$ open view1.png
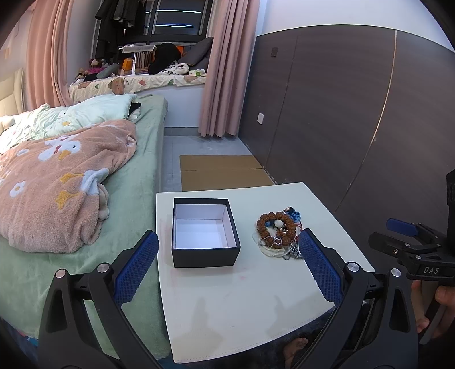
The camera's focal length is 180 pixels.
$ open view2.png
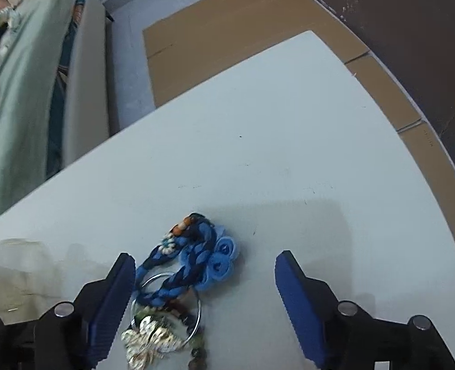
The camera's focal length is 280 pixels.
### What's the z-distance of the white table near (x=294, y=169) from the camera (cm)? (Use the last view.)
16.4 cm.

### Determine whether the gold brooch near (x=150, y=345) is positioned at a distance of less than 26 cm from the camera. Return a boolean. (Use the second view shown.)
True

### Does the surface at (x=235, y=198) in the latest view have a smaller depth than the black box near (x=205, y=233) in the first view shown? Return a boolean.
True

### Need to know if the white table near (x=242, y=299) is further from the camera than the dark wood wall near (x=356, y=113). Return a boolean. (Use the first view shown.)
False

